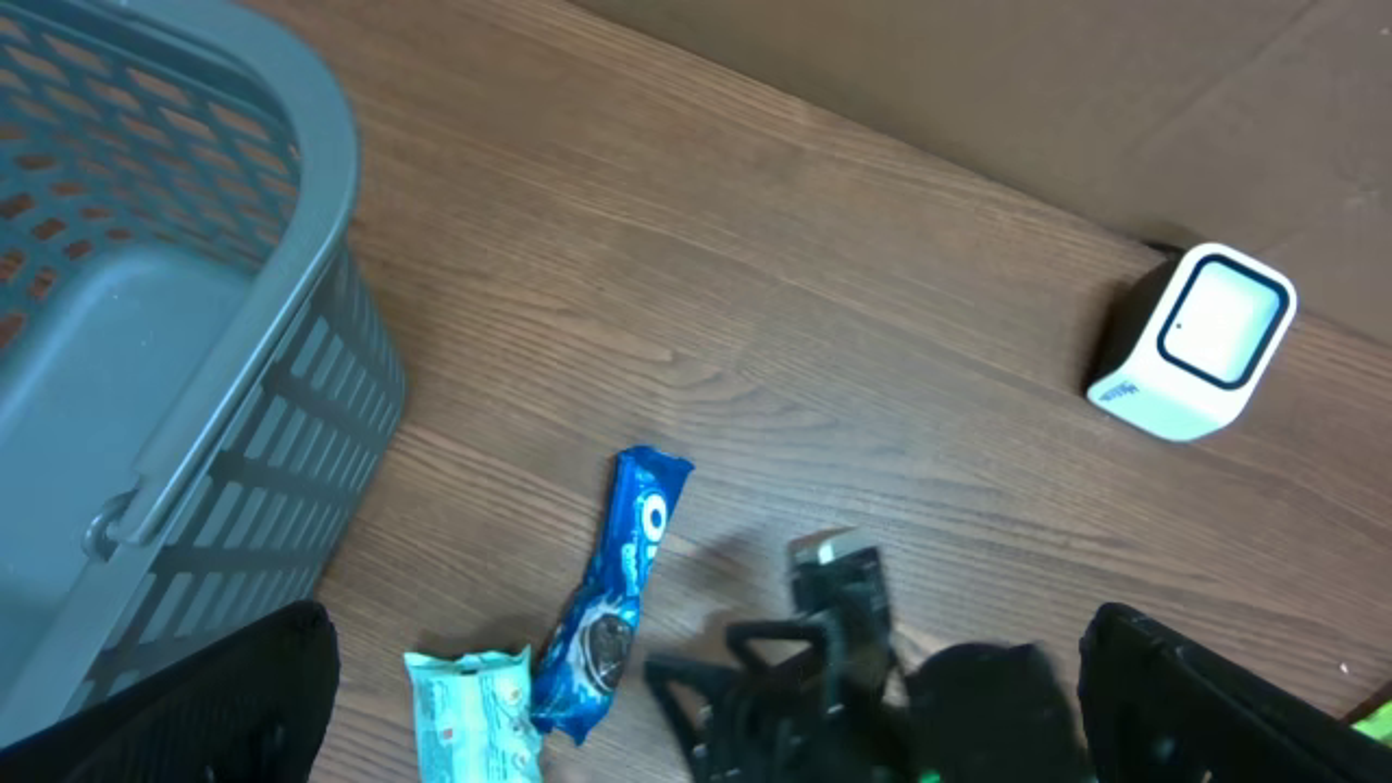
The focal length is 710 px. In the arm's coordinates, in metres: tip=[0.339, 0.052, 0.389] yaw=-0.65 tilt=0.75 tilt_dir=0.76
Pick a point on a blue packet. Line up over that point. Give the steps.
Blue packet: pixel (592, 642)
Spot straight below the gripper: (613, 607)
Offset right in the picture ≈ -0.012 m
Offset up in the picture ≈ -0.020 m
Picture right, in the arm's axes = (cos(yaw), sin(yaw)) = (cos(-0.65), sin(-0.65)) = (0.796, -0.605)
Picture up, in the arm's axes = (-sin(yaw), cos(yaw)) = (0.605, 0.796)
Move = offset right · picture right + offset up · picture up = -0.012 · (0.796, -0.605) + (-0.020) · (0.605, 0.796) = (-0.022, -0.009) m
Goal = tip + move = (0.339, 0.052) + (-0.022, -0.009) = (0.317, 0.043) m
Distance to move = √((-0.022)² + (-0.009)²) = 0.024 m
Already lined up (within 0.02 m)? 0.024 ≥ 0.02, so no
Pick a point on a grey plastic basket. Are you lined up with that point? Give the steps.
Grey plastic basket: pixel (205, 383)
Spot straight below the gripper: (613, 607)
Offset right in the picture ≈ -0.135 m
Offset up in the picture ≈ 0.067 m
Picture right, in the arm's axes = (cos(yaw), sin(yaw)) = (cos(-0.65), sin(-0.65)) = (0.796, -0.605)
Picture up, in the arm's axes = (-sin(yaw), cos(yaw)) = (0.605, 0.796)
Move = offset right · picture right + offset up · picture up = -0.135 · (0.796, -0.605) + 0.067 · (0.605, 0.796) = (-0.067, 0.135) m
Goal = tip + move = (0.339, 0.052) + (-0.067, 0.135) = (0.272, 0.187) m
Distance to move = √((-0.067)² + 0.135²) = 0.151 m
Lined up (within 0.02 m)? 0.151 ≥ 0.02, so no
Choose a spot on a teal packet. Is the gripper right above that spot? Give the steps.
Teal packet: pixel (470, 692)
Spot straight below the gripper: (613, 607)
Offset right in the picture ≈ -0.082 m
Offset up in the picture ≈ -0.050 m
Picture right, in the arm's axes = (cos(yaw), sin(yaw)) = (cos(-0.65), sin(-0.65)) = (0.796, -0.605)
Picture up, in the arm's axes = (-sin(yaw), cos(yaw)) = (0.605, 0.796)
Move = offset right · picture right + offset up · picture up = -0.082 · (0.796, -0.605) + (-0.050) · (0.605, 0.796) = (-0.096, 0.010) m
Goal = tip + move = (0.339, 0.052) + (-0.096, 0.010) = (0.243, 0.062) m
Distance to move = √((-0.096)² + 0.010²) = 0.097 m
Lined up (within 0.02 m)? 0.097 ≥ 0.02, so no
